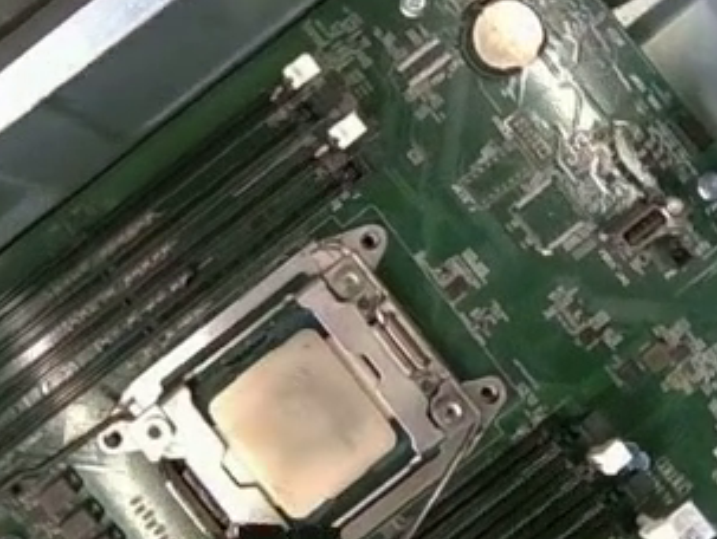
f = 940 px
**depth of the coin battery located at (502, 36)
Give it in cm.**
27.0 cm

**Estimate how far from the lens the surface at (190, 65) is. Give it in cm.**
23.0 cm

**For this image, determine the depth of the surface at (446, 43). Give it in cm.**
27.4 cm

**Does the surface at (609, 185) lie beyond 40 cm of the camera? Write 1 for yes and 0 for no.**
0

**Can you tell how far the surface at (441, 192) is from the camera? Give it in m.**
0.276 m

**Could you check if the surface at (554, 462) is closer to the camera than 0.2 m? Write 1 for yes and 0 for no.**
0

